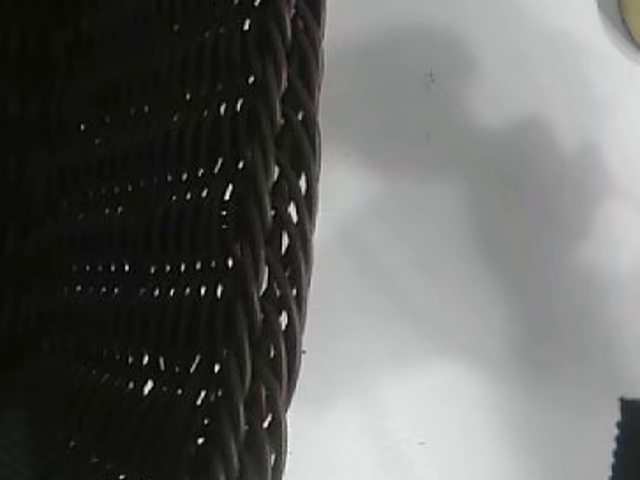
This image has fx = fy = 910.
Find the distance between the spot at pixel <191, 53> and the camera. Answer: Somewhere near 0.223 m.
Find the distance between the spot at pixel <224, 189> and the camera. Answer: Somewhere near 0.201 m.
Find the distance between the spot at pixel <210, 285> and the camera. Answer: Somewhere near 0.197 m.
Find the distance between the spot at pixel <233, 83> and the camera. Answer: Somewhere near 0.208 m.
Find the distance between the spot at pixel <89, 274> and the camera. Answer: Somewhere near 0.240 m.
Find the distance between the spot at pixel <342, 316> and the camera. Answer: Somewhere near 0.335 m.
